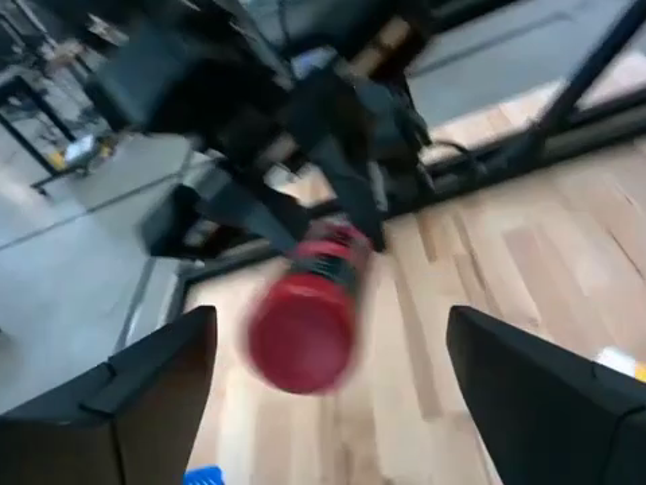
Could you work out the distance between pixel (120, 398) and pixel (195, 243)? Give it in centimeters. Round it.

21 cm.

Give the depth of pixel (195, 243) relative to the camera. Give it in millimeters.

262 mm.

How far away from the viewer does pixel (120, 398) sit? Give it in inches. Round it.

2 in.

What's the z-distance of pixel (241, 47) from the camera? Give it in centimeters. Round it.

20 cm.

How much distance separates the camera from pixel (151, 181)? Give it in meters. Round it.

3.19 m.

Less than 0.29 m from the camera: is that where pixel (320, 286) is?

Yep.

